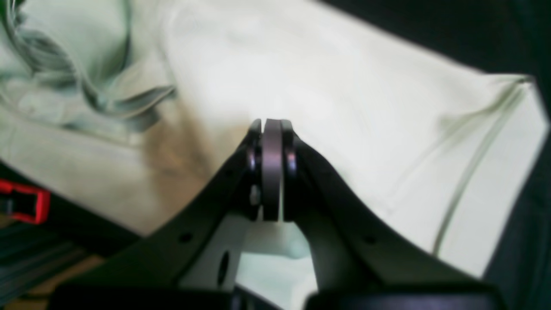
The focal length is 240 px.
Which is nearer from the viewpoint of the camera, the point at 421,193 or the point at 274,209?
the point at 274,209

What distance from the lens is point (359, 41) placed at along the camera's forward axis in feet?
0.584

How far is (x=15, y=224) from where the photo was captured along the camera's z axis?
7.47 inches

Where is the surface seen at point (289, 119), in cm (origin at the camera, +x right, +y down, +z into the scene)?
(1.0, -2.8, 18.0)

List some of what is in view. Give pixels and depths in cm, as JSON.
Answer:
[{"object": "T-shirt", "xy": [344, 85], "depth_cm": 17.9}]

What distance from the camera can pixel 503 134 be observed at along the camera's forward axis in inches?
6.99

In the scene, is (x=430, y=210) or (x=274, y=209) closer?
(x=274, y=209)

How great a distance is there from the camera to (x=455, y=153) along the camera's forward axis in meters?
0.179

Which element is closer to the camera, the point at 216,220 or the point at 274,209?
the point at 216,220

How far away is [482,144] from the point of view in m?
0.178

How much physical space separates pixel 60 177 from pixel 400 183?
271 millimetres

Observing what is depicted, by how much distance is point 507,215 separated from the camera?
0.181m

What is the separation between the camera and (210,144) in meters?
0.180

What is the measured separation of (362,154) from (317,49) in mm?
87

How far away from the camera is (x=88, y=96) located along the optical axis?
0.174m

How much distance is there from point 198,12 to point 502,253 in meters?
0.300

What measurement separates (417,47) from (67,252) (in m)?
0.321

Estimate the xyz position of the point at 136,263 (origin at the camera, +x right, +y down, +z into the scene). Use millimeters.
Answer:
(-30, 23, 50)
